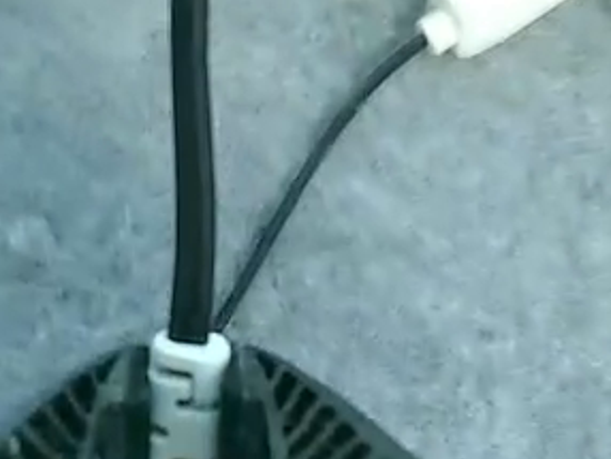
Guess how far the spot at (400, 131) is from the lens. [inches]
Approx. 11.0in
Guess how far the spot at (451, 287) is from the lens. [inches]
Approx. 10.3in
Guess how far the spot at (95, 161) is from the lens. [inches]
Approx. 10.7in
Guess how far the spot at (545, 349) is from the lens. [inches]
Approx. 10.1in
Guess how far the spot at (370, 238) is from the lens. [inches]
Approx. 10.4in
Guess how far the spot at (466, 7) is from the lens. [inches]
Approx. 10.9in
